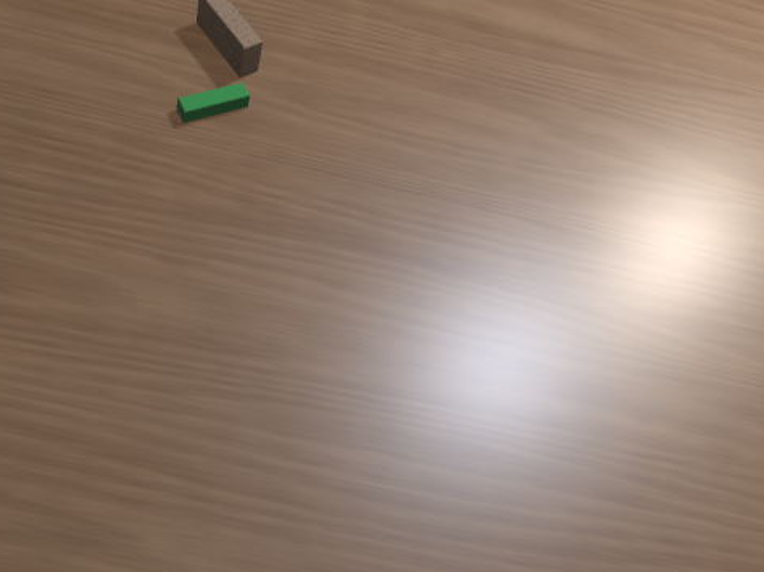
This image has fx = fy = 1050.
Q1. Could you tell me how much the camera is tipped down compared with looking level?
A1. ~58 degrees.

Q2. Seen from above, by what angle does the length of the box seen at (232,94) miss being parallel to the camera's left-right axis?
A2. ~28 degrees.

